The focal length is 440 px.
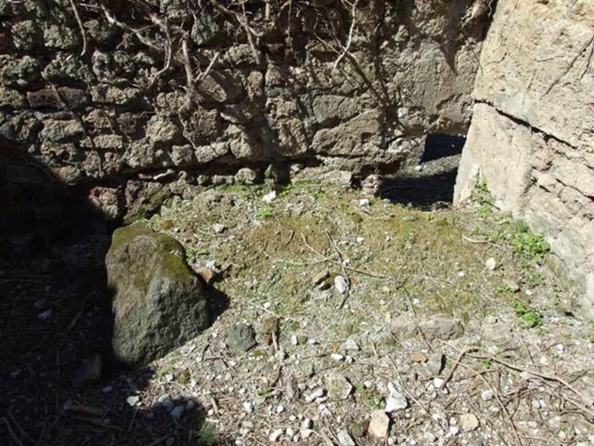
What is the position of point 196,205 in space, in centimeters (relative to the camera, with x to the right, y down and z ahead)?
(-63, -11, 275)

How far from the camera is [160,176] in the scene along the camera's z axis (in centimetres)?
273

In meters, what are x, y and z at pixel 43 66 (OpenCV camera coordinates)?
(-1.32, -0.82, 2.29)

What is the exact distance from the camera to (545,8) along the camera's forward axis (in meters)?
2.21

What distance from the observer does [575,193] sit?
213 cm

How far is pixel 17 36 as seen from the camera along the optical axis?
219 centimetres

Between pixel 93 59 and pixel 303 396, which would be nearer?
pixel 303 396

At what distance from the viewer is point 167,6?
2252mm

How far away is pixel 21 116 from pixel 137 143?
60cm

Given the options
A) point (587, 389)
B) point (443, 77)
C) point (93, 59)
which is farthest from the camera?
point (443, 77)

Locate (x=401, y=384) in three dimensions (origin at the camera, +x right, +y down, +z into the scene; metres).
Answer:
(0.46, 0.71, 1.94)

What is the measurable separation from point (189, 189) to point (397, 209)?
1.32 meters

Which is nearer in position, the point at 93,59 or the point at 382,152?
the point at 93,59

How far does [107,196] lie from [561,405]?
8.50 feet

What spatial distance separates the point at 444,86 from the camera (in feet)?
9.07

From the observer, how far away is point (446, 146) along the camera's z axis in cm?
495

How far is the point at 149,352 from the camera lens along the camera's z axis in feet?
6.84

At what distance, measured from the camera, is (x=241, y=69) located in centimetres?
248

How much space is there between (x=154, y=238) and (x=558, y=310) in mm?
2083

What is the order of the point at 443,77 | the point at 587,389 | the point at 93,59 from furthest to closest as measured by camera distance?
the point at 443,77 → the point at 93,59 → the point at 587,389

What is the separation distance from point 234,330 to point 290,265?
476 mm

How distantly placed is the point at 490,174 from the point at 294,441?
200cm
